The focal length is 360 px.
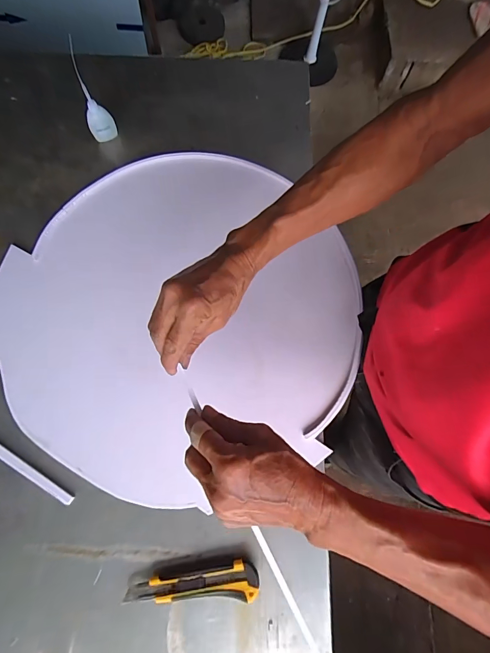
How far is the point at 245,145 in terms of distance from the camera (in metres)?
0.675

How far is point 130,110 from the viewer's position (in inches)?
24.55

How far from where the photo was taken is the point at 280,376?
55.3 centimetres

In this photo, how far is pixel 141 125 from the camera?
640mm

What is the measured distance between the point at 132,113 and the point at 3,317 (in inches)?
16.83

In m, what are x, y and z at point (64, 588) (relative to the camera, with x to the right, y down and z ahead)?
(-0.231, 0.328, 0.486)

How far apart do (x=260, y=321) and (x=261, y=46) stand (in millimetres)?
1693

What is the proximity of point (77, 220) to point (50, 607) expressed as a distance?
0.544m

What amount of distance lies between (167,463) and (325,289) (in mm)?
364

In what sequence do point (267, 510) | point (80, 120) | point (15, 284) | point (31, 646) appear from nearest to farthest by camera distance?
1. point (267, 510)
2. point (31, 646)
3. point (15, 284)
4. point (80, 120)

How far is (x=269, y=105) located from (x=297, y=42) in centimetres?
134.7

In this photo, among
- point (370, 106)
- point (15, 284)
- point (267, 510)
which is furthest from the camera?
point (370, 106)

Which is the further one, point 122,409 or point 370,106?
point 370,106

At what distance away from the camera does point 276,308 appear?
572mm

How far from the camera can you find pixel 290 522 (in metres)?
0.320

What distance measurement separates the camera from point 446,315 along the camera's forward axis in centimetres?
29.5

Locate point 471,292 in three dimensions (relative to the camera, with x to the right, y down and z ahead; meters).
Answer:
(0.168, -0.027, 0.266)

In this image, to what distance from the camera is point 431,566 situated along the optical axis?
0.297m

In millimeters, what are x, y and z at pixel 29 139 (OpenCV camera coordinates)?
(-399, -347, 617)

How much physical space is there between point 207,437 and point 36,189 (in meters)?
0.556

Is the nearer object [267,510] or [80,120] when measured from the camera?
[267,510]

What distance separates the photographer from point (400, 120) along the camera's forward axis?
1.064ft

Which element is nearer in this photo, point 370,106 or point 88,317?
point 88,317
